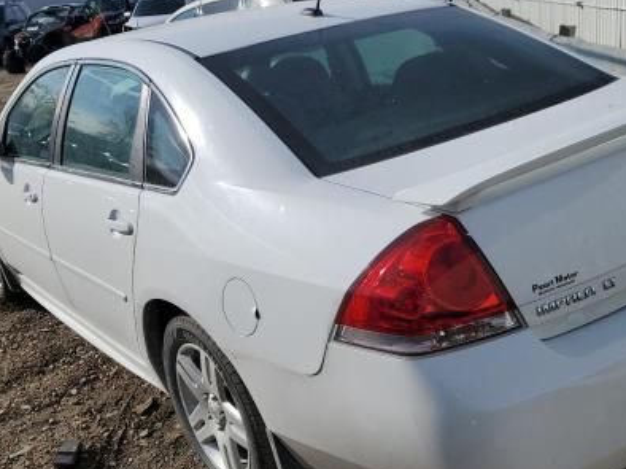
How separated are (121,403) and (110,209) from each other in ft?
3.61

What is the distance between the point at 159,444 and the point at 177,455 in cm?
13

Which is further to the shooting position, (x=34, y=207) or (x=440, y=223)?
(x=34, y=207)

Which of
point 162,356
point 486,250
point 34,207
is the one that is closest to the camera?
point 486,250

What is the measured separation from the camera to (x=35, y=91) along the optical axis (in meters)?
4.34

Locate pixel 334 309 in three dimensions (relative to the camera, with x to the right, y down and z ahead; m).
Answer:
(0.05, 0.19, 2.26)

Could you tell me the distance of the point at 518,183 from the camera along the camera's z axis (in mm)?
2241

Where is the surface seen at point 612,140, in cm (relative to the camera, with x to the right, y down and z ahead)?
(80, -25, 239)

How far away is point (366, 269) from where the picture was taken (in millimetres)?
2225

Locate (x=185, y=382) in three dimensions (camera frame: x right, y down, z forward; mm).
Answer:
(-455, 526, 3159)

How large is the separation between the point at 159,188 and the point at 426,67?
1038mm

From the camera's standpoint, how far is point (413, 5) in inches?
148

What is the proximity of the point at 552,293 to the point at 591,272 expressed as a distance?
0.13 meters

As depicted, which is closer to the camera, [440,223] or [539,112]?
[440,223]

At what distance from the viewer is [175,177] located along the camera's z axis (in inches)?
116

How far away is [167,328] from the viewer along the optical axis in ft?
10.0

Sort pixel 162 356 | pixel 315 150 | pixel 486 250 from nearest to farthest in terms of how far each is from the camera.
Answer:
pixel 486 250 < pixel 315 150 < pixel 162 356

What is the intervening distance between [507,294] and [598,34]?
1018cm

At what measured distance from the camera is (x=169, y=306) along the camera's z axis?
3053 millimetres

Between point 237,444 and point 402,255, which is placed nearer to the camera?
point 402,255

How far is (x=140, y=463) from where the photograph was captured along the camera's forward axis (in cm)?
349

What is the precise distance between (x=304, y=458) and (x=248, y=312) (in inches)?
18.1

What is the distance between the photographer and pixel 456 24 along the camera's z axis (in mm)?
3580
